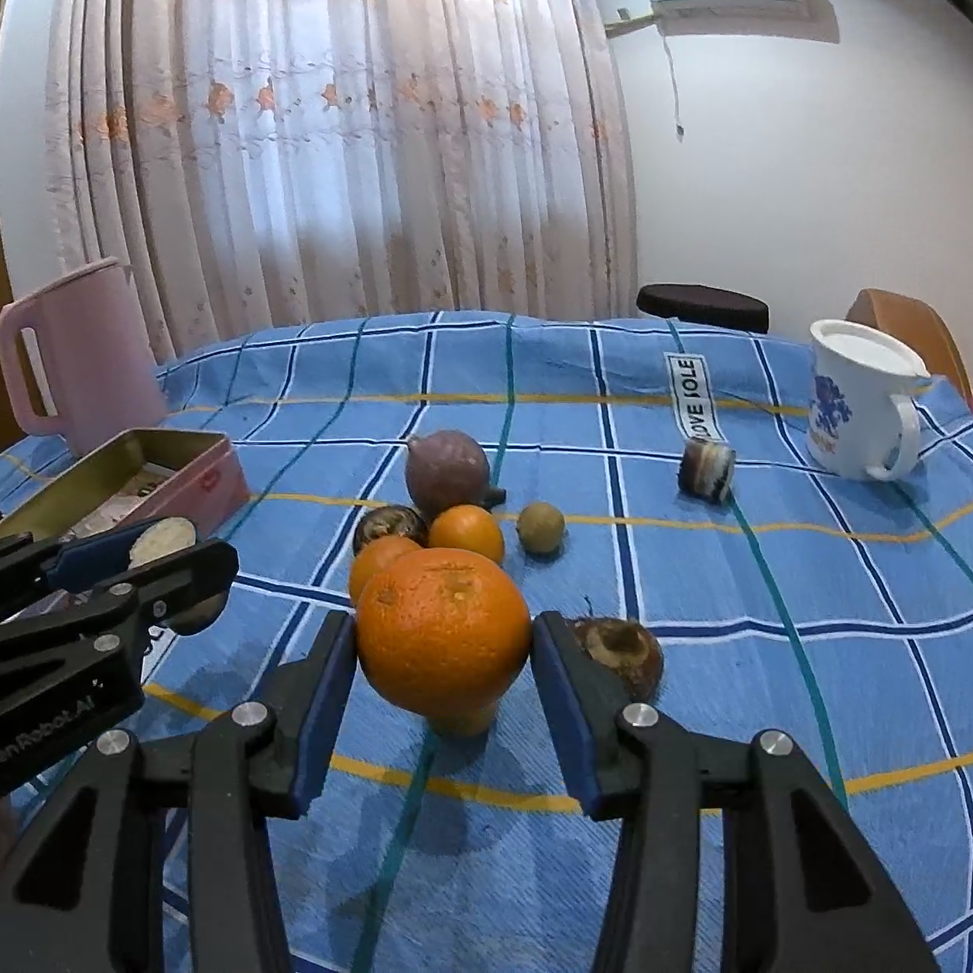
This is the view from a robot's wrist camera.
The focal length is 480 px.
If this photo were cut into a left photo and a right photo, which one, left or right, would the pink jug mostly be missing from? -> Right.
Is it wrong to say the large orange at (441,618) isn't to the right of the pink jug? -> Yes.
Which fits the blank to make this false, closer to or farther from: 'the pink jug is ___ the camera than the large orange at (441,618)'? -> Closer to.
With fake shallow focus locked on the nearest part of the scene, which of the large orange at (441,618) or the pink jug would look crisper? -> The large orange.
